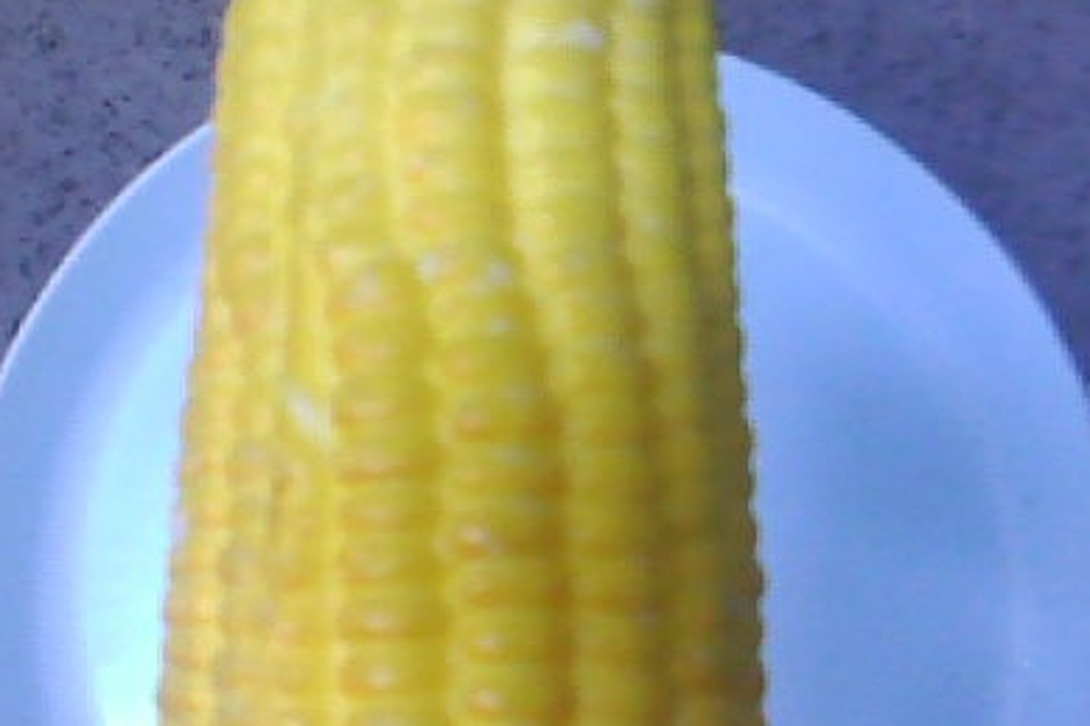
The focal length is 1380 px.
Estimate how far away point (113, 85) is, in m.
0.27
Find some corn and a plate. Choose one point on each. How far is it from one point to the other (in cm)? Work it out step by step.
Corn: at (460, 604), depth ≈ 8.5 cm
Plate: at (951, 517), depth ≈ 22.2 cm
Difference across the image ≈ 8.1 cm
Depth difference = 22.2 − 8.5 = 13.7 cm
Total distance = √(difference across the image² + depth difference²) = √(8.1² + 13.7²) = 15.9 cm
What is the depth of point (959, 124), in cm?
23.8
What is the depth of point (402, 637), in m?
0.09
